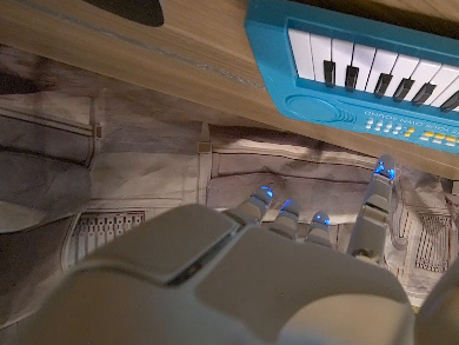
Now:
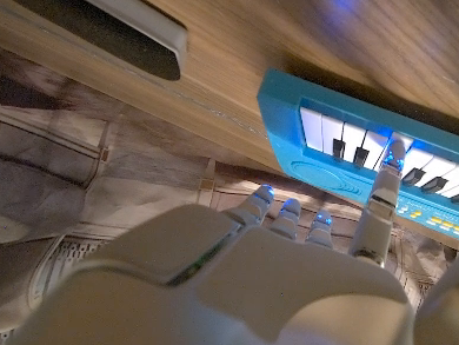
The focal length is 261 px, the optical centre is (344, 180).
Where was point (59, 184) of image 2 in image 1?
[61, 166]
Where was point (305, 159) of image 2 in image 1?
[299, 91]
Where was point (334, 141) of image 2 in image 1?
[325, 63]
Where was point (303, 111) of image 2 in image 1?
[291, 33]
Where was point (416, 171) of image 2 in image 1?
[405, 81]
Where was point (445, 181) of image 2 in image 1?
[433, 87]
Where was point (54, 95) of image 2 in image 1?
[31, 77]
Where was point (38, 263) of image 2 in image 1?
[63, 241]
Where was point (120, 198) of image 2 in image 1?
[124, 171]
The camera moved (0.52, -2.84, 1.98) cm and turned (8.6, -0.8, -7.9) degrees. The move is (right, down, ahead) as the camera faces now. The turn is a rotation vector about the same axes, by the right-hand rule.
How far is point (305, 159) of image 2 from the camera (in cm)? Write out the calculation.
In image 1: (299, 91)
Lens distortion: small, but non-square pixels can throw off triangulation
Depth by eye ≈ 25.0 cm
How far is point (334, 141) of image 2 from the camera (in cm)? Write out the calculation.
In image 1: (325, 63)
Lens distortion: small, but non-square pixels can throw off triangulation
Depth by eye ≈ 20.9 cm
